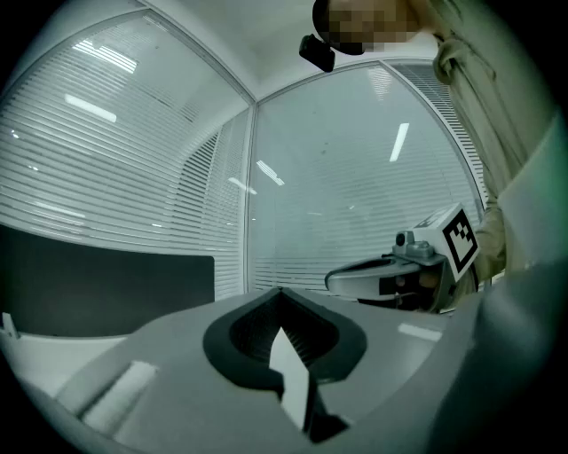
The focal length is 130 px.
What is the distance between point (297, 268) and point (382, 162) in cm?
64.0

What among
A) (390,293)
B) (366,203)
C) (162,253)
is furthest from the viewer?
(366,203)

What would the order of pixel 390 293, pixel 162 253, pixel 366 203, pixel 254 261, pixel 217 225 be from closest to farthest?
pixel 390 293
pixel 162 253
pixel 366 203
pixel 217 225
pixel 254 261

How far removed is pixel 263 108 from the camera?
3.007 feet

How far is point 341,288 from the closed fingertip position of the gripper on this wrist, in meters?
0.056

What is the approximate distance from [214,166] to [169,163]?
0.227 m

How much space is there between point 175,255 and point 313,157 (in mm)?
758

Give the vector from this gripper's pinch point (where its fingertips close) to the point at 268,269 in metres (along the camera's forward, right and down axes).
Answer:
(0.558, -0.091, 0.166)

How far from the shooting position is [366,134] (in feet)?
1.820

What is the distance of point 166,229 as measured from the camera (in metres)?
0.389

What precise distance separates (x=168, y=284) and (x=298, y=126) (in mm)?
1032

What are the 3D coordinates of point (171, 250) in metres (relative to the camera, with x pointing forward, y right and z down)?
(0.399, -0.410, 0.087)

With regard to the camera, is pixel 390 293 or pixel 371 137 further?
pixel 371 137

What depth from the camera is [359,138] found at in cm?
56.6

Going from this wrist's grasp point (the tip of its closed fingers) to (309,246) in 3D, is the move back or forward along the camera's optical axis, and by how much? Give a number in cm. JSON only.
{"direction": "forward", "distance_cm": 49.2}

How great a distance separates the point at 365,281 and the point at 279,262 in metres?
0.558

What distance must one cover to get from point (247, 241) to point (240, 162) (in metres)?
0.493

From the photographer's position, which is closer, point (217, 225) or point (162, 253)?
point (162, 253)

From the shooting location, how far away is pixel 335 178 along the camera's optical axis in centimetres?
59.7

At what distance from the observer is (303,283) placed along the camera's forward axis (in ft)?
1.921

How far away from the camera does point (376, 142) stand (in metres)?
0.528

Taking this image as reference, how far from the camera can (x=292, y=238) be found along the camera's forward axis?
642mm

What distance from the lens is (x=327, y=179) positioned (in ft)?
2.010

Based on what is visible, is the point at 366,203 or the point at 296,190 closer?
the point at 366,203

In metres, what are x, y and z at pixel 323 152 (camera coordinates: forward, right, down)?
(0.640, 0.206, -0.395)

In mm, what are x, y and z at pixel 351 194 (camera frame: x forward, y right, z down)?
(557, 298, -144)

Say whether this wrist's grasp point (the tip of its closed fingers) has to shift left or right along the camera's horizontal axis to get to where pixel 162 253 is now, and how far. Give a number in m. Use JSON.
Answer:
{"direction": "left", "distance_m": 0.432}
